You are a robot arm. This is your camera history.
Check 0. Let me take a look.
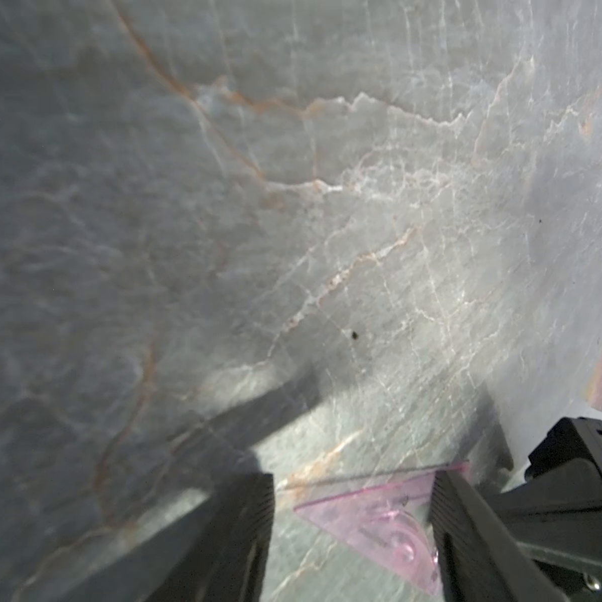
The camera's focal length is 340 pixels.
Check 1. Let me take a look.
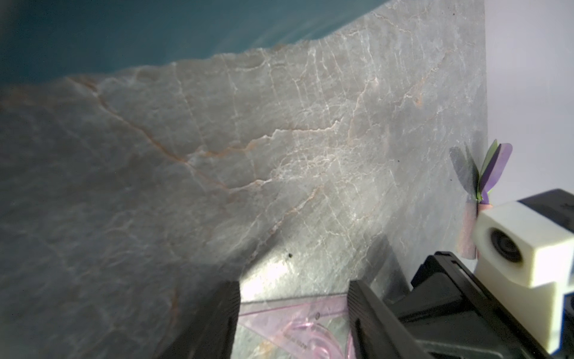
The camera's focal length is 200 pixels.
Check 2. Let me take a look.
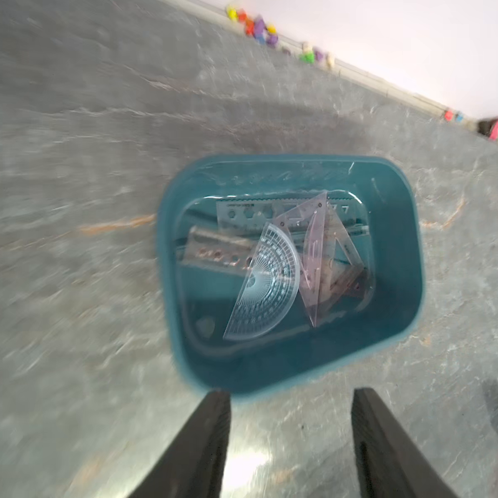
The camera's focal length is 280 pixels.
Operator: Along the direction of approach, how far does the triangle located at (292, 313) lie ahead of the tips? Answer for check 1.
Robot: ~0.011 m
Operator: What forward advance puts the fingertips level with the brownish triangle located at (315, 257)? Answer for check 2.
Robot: ~0.205 m
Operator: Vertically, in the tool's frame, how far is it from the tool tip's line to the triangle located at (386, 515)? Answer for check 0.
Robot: 0.051 m down
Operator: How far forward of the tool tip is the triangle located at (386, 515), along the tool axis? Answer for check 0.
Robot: ~0.024 m
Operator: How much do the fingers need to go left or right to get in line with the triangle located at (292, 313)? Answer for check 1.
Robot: 0.002 m right
